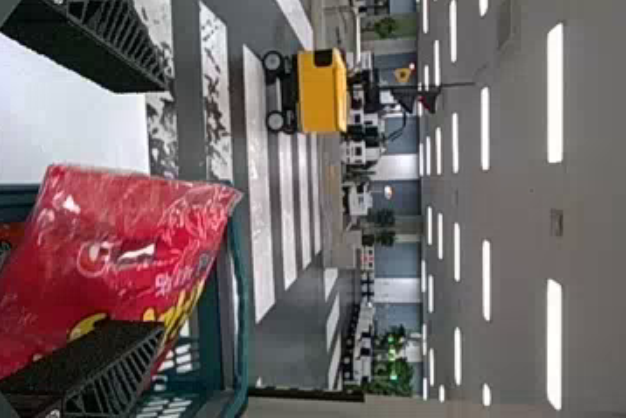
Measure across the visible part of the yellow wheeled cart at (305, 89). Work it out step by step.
Actual size ≈ 68.8 cm
Edge pixels: (304, 54), (307, 132)
Apparent size = sqrt((307 - 304)^2 + (132 - 54)^2) = 78 px
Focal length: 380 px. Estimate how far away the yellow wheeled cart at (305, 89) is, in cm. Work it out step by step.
Distance from the camera = focal length * actual size / apparent size = 380 * 68.8 / 78 = 335.2 cm
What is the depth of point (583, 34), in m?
3.07
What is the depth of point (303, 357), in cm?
479.8
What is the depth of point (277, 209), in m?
3.79
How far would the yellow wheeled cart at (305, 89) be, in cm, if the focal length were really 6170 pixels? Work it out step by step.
Distance from the camera = focal length * actual size / apparent size = 6170 * 68.8 / 78 = 5442.3 cm
